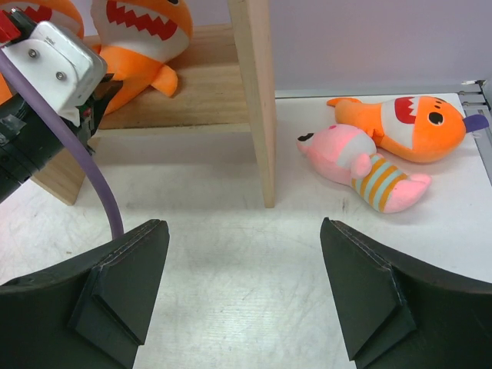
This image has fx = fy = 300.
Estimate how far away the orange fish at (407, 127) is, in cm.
47.6
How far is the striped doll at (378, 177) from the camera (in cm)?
44.3
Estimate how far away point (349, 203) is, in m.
0.50
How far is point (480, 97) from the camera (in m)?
0.59
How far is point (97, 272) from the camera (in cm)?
8.2
